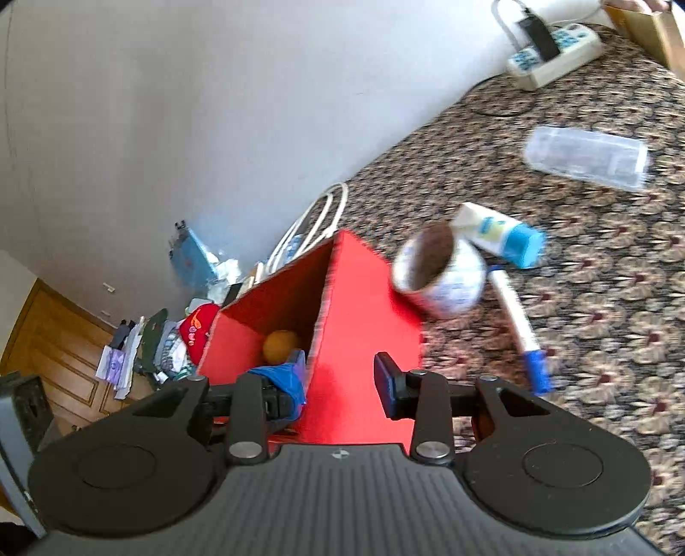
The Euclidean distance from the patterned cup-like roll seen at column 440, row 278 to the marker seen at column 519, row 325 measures 8 cm.
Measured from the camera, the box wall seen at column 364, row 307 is 27 cm away.
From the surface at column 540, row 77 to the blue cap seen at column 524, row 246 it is 30 cm.
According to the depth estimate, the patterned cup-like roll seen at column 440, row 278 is 26 cm from the camera.
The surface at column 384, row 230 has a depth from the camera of 48 cm.
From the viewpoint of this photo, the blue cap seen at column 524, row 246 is 25 cm away.
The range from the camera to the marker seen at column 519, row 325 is 23 cm.
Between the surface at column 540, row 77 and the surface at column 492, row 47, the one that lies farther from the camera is the surface at column 492, row 47.
